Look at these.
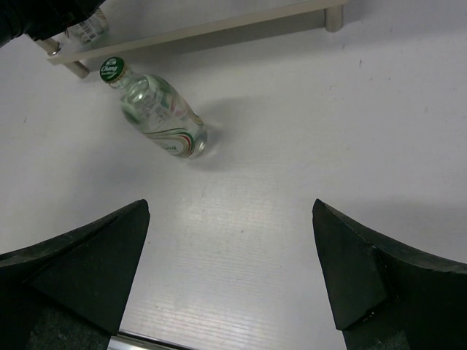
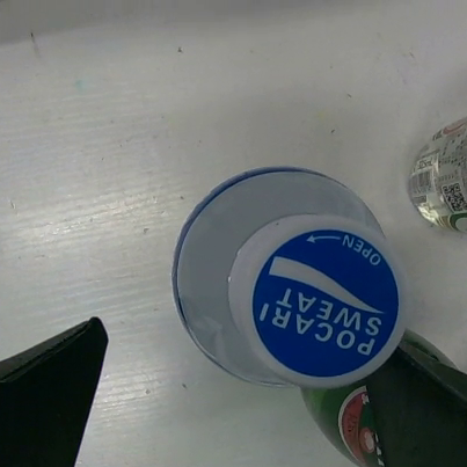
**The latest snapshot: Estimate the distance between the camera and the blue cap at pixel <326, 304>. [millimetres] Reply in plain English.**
The distance between the camera and the blue cap at pixel <326, 304> comes out to 75 mm.

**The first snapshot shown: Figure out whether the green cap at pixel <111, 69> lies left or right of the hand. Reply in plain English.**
Relative to the gripper, the green cap at pixel <111, 69> is on the left.

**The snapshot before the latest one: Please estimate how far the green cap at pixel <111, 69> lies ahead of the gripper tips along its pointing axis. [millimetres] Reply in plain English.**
The fingertips would come level with the green cap at pixel <111, 69> after a forward move of 162 mm.

